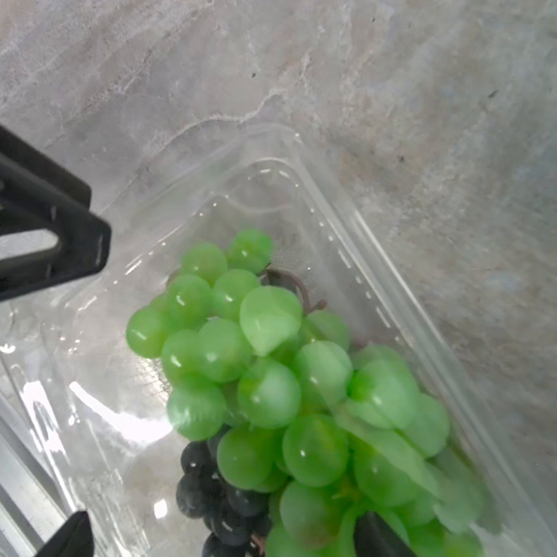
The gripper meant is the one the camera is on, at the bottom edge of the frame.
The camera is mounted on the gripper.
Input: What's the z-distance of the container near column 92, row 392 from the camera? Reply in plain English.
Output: Its depth is about 22.4cm.
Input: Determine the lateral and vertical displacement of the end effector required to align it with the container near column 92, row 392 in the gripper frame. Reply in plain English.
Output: Go 8.9cm left and 4.9cm down.
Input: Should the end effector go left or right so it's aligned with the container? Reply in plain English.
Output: For the container, it's left.
